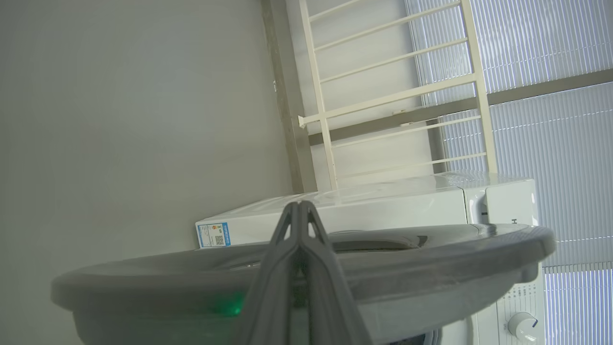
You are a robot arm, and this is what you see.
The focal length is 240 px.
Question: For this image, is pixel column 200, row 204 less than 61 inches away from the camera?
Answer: yes

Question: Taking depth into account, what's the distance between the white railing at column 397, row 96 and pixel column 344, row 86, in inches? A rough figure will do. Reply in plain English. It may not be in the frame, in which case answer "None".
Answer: Straight-line distance, the white railing at column 397, row 96 to pixel column 344, row 86: 10 inches.

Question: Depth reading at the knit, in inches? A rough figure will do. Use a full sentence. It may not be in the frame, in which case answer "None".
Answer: None

